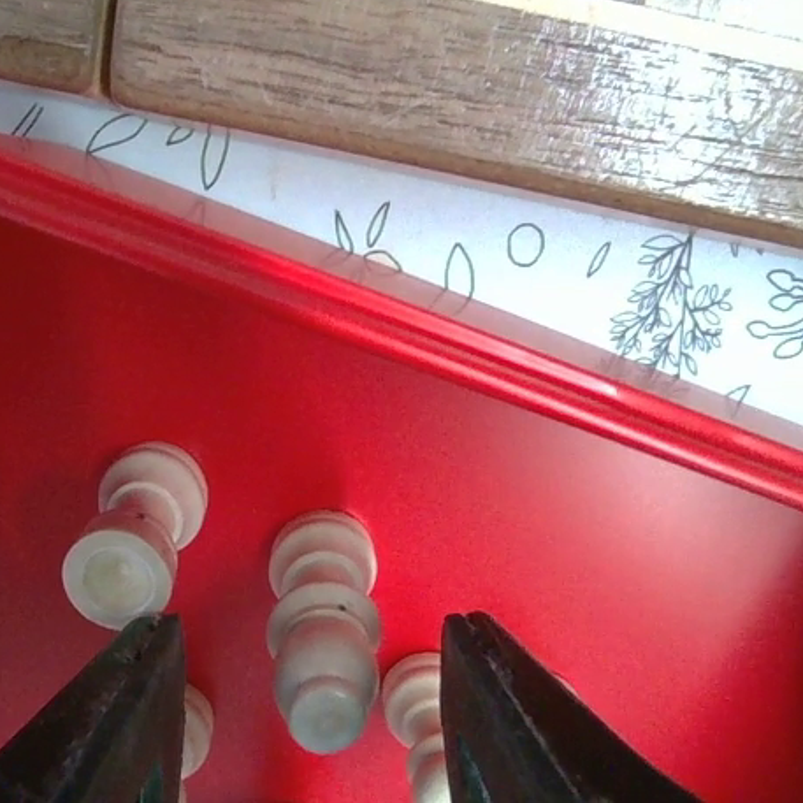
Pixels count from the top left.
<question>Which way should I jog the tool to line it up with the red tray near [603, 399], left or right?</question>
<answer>right</answer>
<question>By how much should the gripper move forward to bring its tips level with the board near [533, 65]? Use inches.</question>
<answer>0.8 in</answer>
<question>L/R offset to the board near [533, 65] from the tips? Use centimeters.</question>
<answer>2.5 cm to the right</answer>
